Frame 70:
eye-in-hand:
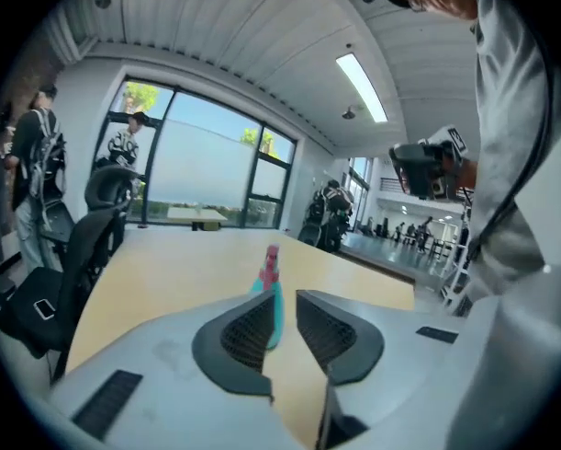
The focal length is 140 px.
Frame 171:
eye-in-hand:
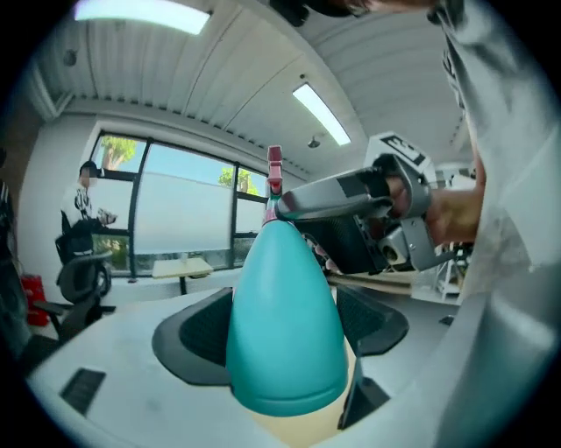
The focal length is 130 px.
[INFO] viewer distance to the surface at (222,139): 1.94 m
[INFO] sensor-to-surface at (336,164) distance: 3.11 m
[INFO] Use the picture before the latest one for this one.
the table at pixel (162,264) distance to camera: 0.37 m
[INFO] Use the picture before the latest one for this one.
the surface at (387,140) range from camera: 2.25 m
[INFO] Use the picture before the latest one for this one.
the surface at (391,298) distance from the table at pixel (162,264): 0.82 m
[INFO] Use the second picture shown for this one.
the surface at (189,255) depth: 1.98 m
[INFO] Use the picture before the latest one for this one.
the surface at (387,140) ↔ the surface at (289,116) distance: 2.15 m
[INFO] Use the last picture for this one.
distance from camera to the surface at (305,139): 2.21 m
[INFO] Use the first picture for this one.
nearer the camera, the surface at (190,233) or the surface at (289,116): the surface at (190,233)
